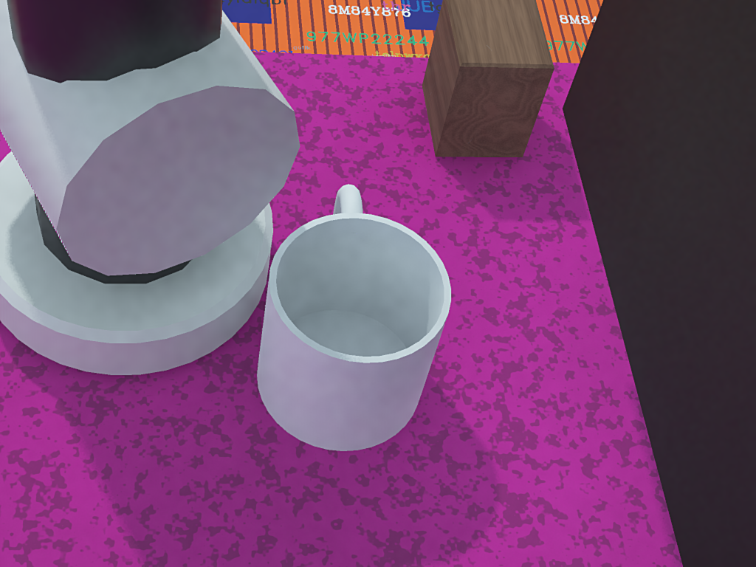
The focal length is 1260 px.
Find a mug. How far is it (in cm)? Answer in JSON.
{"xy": [350, 311], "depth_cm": 61.8}
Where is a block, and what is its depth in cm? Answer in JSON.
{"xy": [486, 77], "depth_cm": 64.3}
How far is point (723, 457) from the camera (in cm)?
40.9
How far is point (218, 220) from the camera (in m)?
0.533
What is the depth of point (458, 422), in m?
0.595
